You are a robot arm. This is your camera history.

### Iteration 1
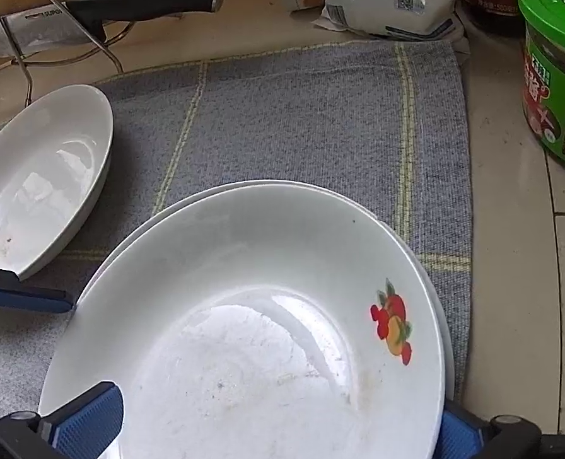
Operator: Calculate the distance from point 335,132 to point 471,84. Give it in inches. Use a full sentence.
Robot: The direct distance between point 335,132 and point 471,84 works out to 3.4 in.
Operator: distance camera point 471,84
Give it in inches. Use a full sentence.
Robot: The distance from the camera to point 471,84 is 9.9 in.

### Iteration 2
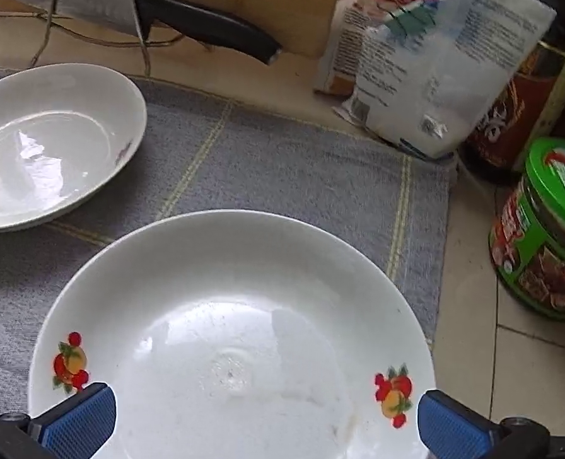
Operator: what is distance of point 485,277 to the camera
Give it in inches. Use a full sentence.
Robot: The depth of point 485,277 is 11.4 in.
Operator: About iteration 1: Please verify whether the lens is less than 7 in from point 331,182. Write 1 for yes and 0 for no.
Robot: 0
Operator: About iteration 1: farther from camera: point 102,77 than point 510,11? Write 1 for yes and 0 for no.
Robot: 1
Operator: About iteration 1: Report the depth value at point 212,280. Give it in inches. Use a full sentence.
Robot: The scene depth at point 212,280 is 7.3 in.
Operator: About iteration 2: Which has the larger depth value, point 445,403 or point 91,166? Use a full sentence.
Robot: When point 445,403 and point 91,166 are compared by camera distance, the farther is point 91,166.
